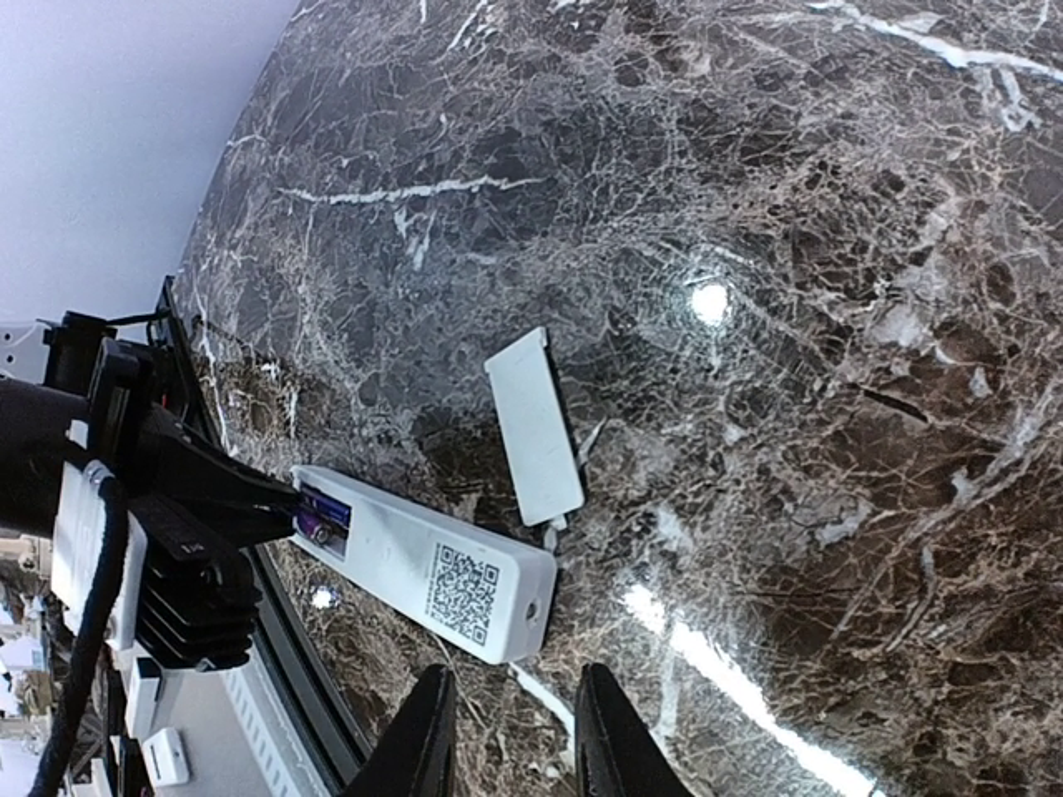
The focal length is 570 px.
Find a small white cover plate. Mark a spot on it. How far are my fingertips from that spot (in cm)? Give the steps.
Where the fingertips would meet: pixel (517, 688), depth ≈ 9.4 cm
Small white cover plate: pixel (535, 425), depth ≈ 18.1 cm
Ahead = object depth - fingertip depth = 18.1 - 9.4 = 8.7 cm
Right of the fingertips ≈ 0.6 cm
Down from the fingertips ≈ -4.4 cm
Distance = √(ahead² + right² + down²) = √(8.7² + 0.6² + (-4.4)²) = 9.8 cm
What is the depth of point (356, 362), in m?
0.27
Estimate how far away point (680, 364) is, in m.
0.15
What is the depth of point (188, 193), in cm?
58.6
